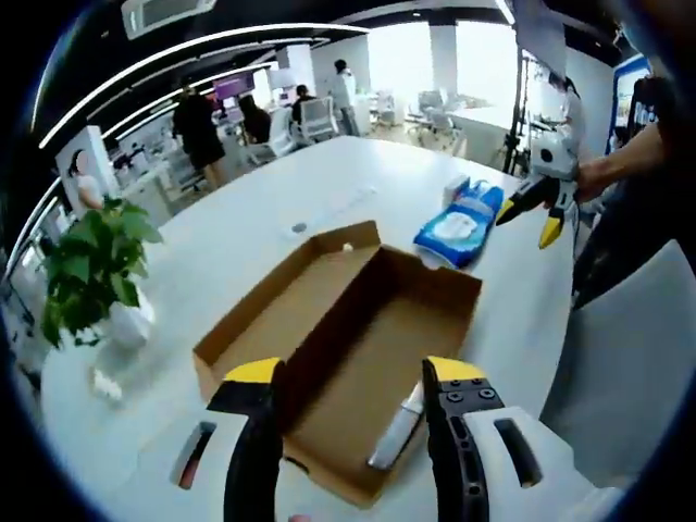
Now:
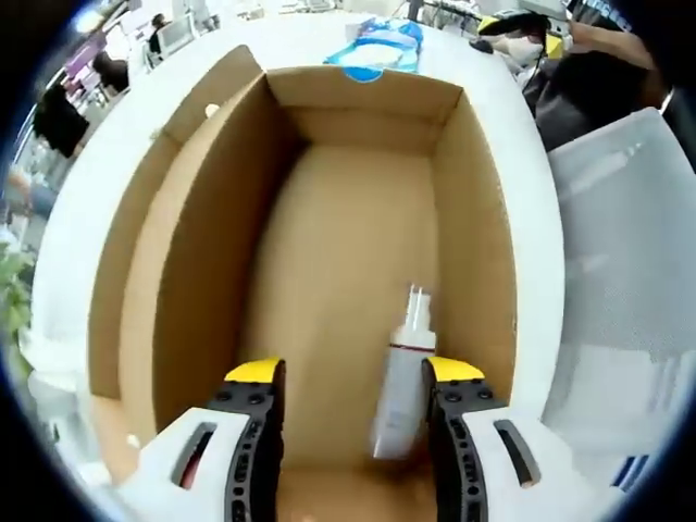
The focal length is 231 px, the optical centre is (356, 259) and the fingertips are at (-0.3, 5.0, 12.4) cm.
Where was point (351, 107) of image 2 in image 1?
[422, 279]
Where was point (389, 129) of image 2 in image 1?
[440, 296]
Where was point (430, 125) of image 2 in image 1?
[463, 299]
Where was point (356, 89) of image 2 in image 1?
[425, 271]
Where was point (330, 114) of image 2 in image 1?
[411, 278]
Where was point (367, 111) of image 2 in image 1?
[430, 283]
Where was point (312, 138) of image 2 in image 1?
[399, 287]
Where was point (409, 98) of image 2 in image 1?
[451, 283]
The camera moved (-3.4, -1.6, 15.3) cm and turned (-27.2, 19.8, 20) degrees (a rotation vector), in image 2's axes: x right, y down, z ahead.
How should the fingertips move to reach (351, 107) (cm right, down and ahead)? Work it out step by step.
In image 1: (422, 279)
Lens distortion: too large to triangulate
Depth ≈ 15.5 cm
Right of the camera ≈ -0.4 cm
Down from the camera ≈ -12.2 cm
Offset = (right, down, depth) − fingertips = (-0.4, -12.2, 15.5) − (-0.3, 5.0, 12.4) = (-0.1, -17.2, 3.1) cm
Would the fingertips close on that exact spot? no
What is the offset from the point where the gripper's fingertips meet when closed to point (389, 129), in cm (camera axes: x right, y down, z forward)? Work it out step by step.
In image 1: (440, 296)
Lens distortion: too large to triangulate
Depth ≈ 17.7 cm
Right of the camera ≈ 2.9 cm
Down from the camera ≈ -11.3 cm
Offset = (right, down, depth) − fingertips = (2.9, -11.3, 17.7) − (-0.3, 5.0, 12.4) = (3.2, -16.3, 5.3) cm
Would the fingertips close on that exact spot? no
